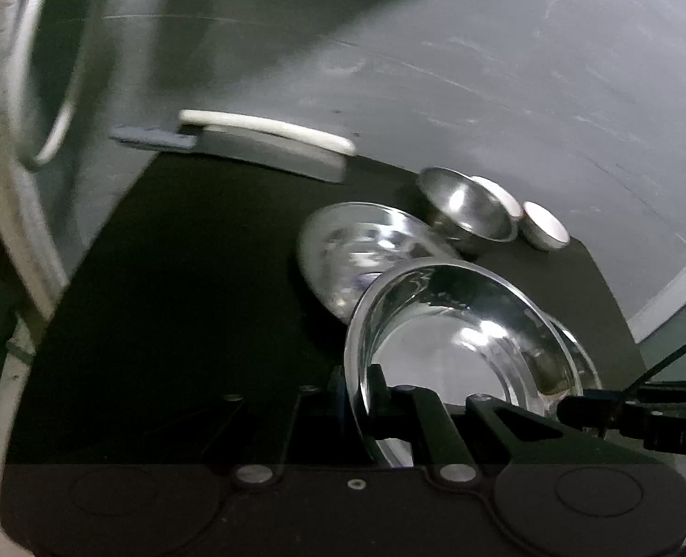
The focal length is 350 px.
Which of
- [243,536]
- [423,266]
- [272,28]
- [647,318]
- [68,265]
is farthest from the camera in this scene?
[647,318]

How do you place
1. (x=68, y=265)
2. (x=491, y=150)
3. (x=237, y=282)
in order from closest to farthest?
(x=237, y=282) < (x=491, y=150) < (x=68, y=265)

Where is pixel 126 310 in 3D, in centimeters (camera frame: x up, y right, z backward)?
(-2.1, -15.0, -20.6)

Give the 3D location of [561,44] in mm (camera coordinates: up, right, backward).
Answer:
(313, 281, -309)

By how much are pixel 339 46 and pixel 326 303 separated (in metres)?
0.31

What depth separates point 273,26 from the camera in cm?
32.3

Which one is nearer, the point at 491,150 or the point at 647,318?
the point at 491,150

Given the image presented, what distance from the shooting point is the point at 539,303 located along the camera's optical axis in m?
0.37

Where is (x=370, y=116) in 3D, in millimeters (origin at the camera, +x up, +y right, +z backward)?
(212, 34, -417)

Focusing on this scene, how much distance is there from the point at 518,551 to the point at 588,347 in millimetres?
420

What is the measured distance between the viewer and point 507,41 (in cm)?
32.3

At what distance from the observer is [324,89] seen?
1.278 feet

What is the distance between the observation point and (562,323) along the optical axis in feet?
1.18

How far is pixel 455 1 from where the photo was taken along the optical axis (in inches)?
11.56

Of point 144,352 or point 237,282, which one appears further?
point 237,282

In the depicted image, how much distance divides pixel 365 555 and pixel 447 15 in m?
0.46

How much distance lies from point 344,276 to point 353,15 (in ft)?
1.00

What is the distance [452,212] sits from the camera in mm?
393

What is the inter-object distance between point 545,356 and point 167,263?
10.95 inches

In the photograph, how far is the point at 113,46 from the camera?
11.97 inches

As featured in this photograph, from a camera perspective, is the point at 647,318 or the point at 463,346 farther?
the point at 647,318

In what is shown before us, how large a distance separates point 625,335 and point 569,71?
401 mm

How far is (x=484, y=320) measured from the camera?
0.21m
